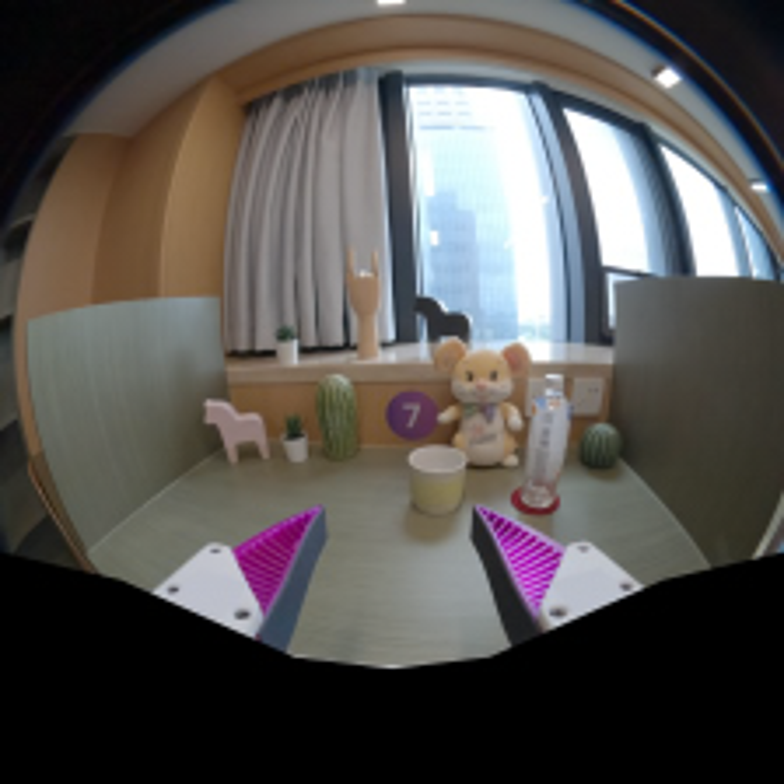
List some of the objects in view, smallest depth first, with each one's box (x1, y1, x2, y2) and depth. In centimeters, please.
clear plastic bottle: [511, 374, 570, 514]; 39.7 cm
round green cactus: [578, 424, 623, 469]; 50.7 cm
yellow cup: [410, 444, 466, 514]; 51.4 cm
mouse plush toy: [434, 340, 532, 466]; 55.0 cm
tall green cactus: [315, 374, 357, 458]; 62.1 cm
pink horse figurine: [206, 399, 270, 462]; 63.2 cm
small potted plant: [284, 413, 308, 462]; 63.8 cm
black horse figurine: [413, 298, 472, 343]; 70.3 cm
small potted plant: [276, 326, 298, 364]; 70.9 cm
wooden hand model: [346, 248, 382, 360]; 73.2 cm
gray curtain: [224, 70, 396, 350]; 85.1 cm

